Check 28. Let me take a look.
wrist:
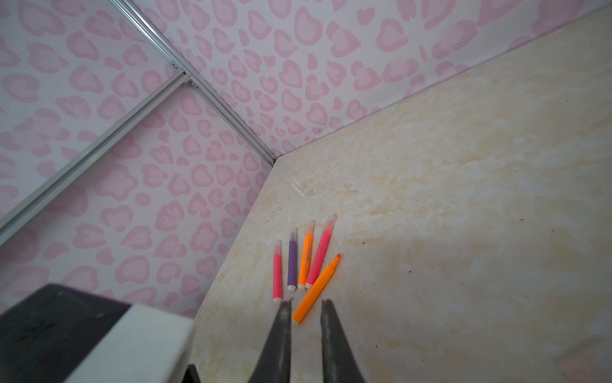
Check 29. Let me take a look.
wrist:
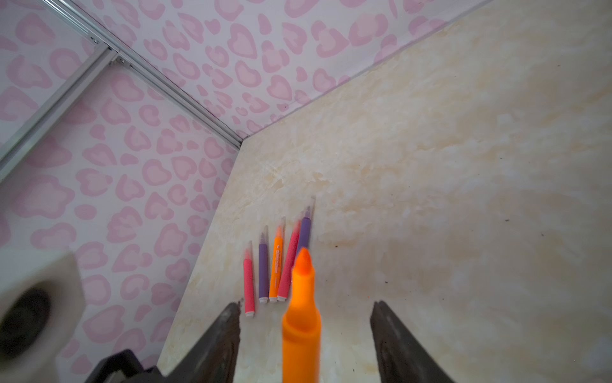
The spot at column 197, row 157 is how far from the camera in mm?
706 mm
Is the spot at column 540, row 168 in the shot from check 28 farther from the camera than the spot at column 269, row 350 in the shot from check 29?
no
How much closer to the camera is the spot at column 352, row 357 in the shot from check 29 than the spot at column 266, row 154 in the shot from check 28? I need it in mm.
632 mm
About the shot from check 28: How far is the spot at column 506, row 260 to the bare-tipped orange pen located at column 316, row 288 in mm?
236 mm
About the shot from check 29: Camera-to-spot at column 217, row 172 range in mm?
749 mm
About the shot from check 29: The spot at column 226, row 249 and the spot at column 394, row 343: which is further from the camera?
the spot at column 226, row 249
